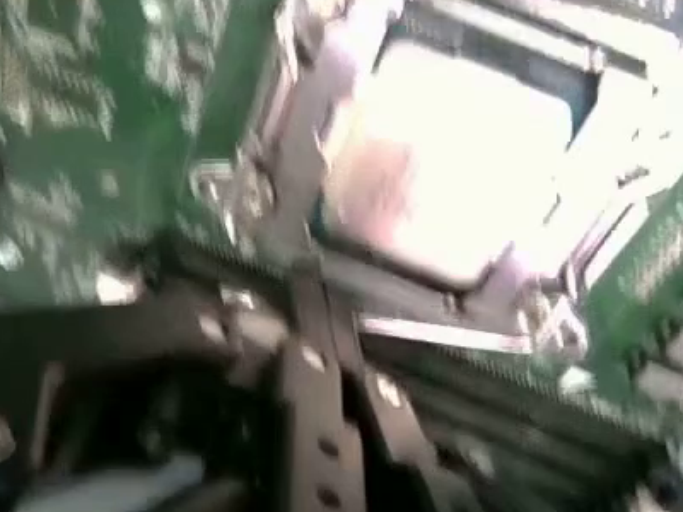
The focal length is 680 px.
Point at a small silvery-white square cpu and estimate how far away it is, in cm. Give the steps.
Pixel: (444, 154)
Endpoints: (333, 121), (548, 210)
Span in pixels = sqrt((548 - 333)**2 + (210 - 121)**2) = 233 px
Physical span ~ 4.8 cm
Distance = focal length * physical span / span in pixels = 680 * 4.8 / 233 = 14.0 cm
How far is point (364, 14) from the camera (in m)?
0.127
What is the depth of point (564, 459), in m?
0.182
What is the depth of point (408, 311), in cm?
16.6
